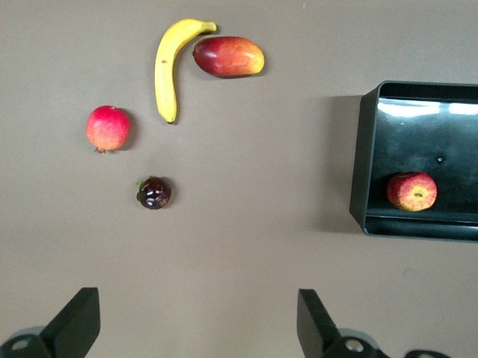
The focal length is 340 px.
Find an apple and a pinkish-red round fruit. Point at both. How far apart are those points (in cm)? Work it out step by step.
Apple: at (411, 191), depth ~ 54.7 cm
Pinkish-red round fruit: at (107, 126), depth ~ 57.6 cm
Difference in the image plane ~ 51.9 cm
Depth difference = 57.6 - 54.7 = 2.9 cm
Straight-line distance = sqrt(difference in the image plane**2 + depth difference**2) = sqrt(51.9**2 + 2.9**2) = 52.0 cm
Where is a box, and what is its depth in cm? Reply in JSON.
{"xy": [430, 128], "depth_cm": 59.4}
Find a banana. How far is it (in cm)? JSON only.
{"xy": [180, 33], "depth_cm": 57.4}
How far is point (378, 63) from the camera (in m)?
0.588
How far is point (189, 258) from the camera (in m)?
0.668
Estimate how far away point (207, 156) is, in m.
0.636
